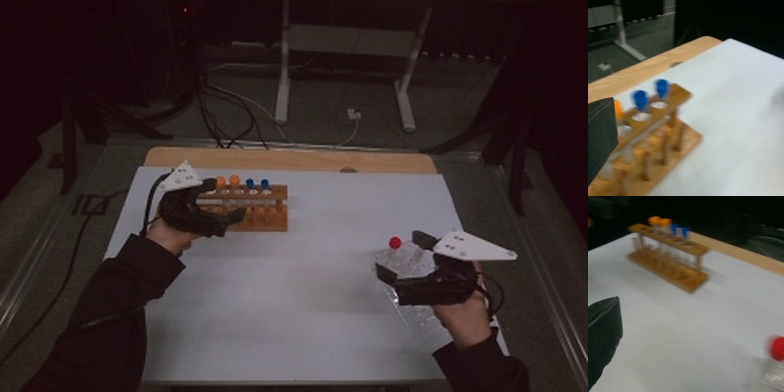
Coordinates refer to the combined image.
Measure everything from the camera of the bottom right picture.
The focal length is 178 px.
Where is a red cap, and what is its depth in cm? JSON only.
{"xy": [779, 347], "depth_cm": 15.2}
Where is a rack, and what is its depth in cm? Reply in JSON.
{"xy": [668, 257], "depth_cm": 39.5}
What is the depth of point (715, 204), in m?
1.54
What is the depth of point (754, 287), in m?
0.41
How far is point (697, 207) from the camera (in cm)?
159.9
